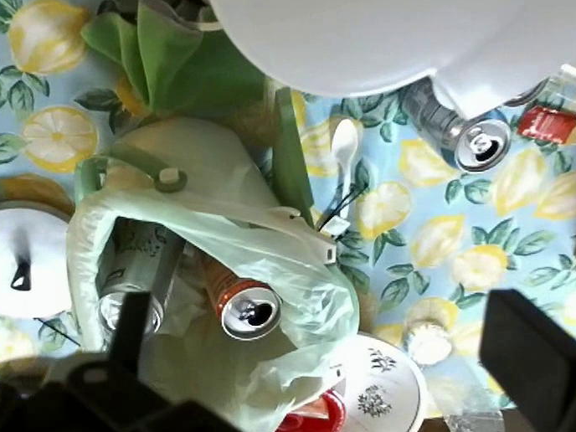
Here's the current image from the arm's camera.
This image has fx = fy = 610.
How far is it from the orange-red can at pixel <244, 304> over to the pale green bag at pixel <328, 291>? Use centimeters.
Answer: roughly 8.0 centimeters
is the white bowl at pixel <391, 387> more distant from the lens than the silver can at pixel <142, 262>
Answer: yes
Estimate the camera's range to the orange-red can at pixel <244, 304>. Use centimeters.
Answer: roughly 51.0 centimeters
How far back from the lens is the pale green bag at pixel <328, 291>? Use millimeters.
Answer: roughly 468 millimeters
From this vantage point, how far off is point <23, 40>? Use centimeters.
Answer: roughly 55.4 centimeters
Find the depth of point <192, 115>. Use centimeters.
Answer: roughly 61.1 centimeters
